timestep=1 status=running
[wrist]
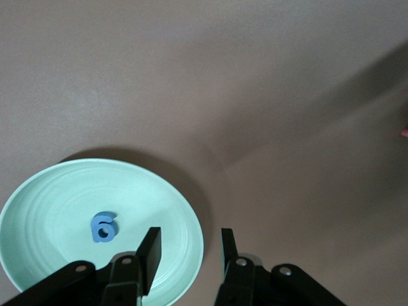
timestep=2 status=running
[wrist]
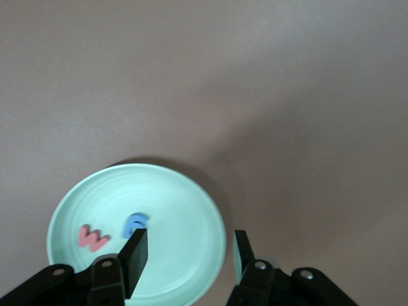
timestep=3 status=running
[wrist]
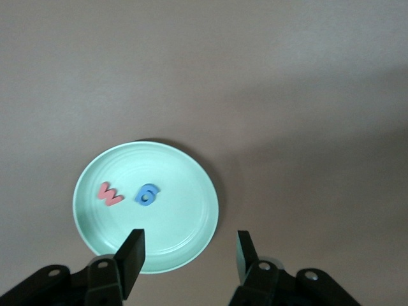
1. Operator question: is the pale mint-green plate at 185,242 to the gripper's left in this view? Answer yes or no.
yes
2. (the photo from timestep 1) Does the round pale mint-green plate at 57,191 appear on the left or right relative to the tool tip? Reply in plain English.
In the photo, the round pale mint-green plate at 57,191 is found to the left of the gripper.
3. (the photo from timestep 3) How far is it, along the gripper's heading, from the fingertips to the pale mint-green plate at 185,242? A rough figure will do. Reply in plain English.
Measured along the approach axis, the fingertips are short of the pale mint-green plate at 185,242 by 20 centimetres.
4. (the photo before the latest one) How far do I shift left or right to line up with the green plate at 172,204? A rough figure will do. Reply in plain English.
The arm's lateral step to align the jaws with the green plate at 172,204 is 3 centimetres left.
